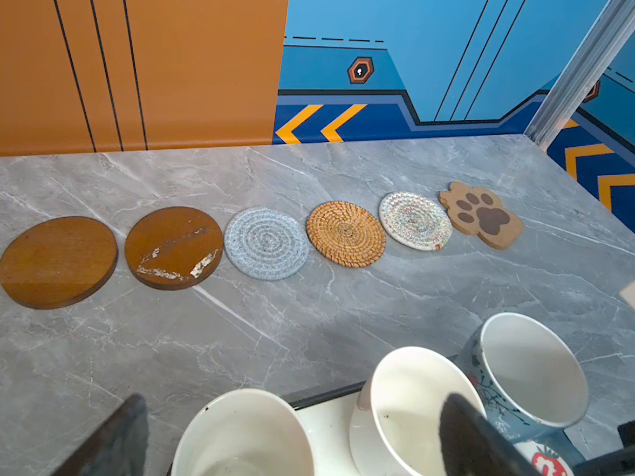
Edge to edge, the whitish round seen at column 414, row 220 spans 10.6 cm.
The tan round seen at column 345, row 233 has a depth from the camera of 48.3 cm.
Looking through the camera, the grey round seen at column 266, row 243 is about 44.9 cm away.
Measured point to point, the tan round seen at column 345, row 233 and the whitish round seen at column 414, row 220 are 11.1 cm apart.
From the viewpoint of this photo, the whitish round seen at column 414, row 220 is 51.9 cm away.
